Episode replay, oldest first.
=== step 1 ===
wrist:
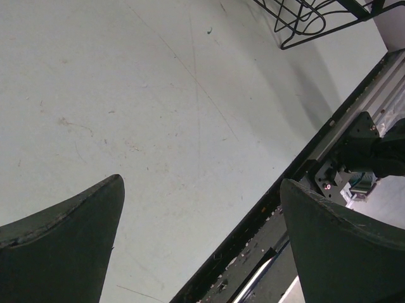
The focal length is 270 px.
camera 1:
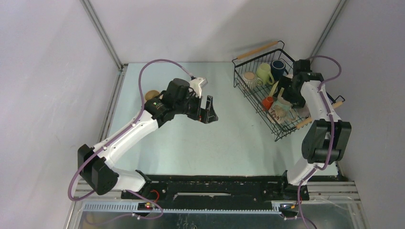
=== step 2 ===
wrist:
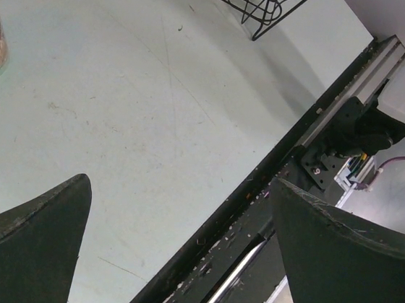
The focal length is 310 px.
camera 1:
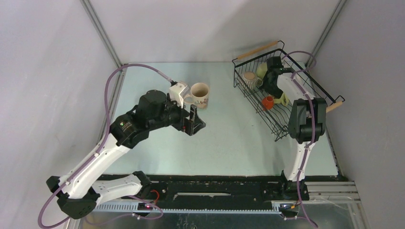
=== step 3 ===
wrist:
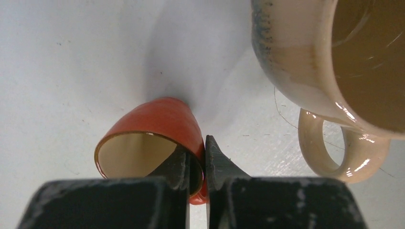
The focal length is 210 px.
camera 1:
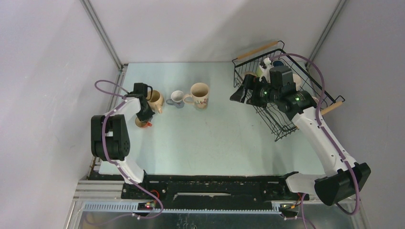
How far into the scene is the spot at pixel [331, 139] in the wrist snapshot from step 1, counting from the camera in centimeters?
51 cm
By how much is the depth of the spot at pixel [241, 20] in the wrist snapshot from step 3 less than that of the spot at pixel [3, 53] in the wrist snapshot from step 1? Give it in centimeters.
16 cm
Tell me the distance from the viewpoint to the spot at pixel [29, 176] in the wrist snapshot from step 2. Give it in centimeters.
38 cm
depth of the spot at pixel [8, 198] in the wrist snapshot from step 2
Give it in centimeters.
37 cm
